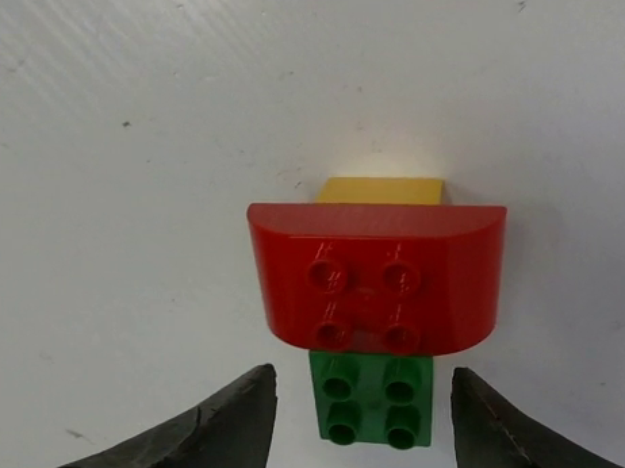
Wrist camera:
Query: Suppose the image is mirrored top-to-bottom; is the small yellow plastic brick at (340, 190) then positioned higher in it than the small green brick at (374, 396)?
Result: no
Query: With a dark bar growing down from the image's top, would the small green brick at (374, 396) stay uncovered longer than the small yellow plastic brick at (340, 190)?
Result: yes
